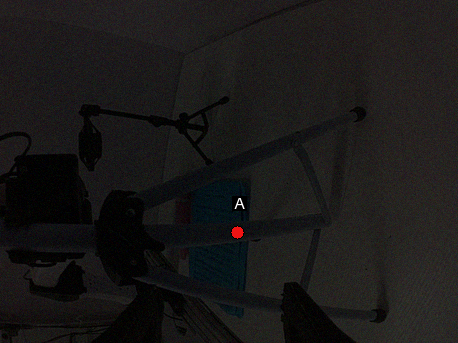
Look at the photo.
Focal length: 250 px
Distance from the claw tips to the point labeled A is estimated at 0.12 metres.
